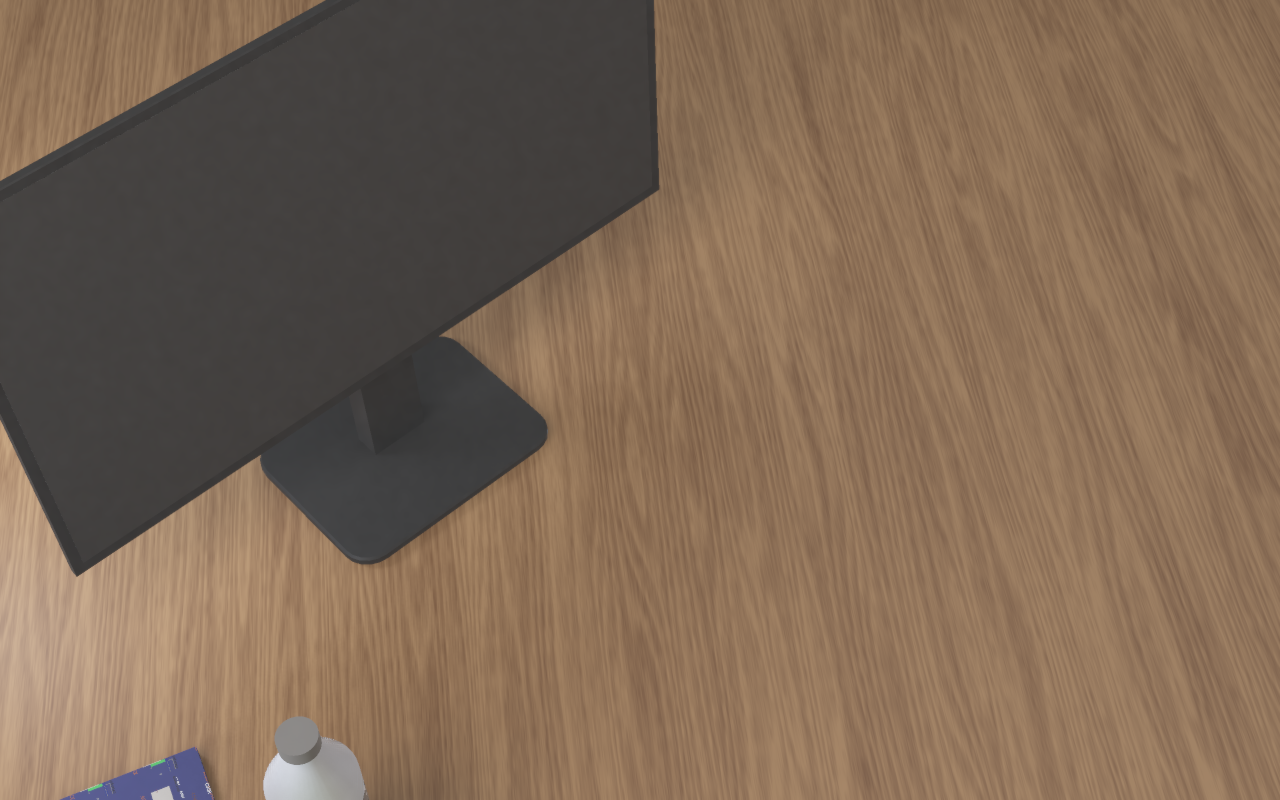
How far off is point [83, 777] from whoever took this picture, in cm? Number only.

149

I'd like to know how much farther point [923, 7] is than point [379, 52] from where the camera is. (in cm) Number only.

69

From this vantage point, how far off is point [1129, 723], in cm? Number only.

149

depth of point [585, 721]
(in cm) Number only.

151

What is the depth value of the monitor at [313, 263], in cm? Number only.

145

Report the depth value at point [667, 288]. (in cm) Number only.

180

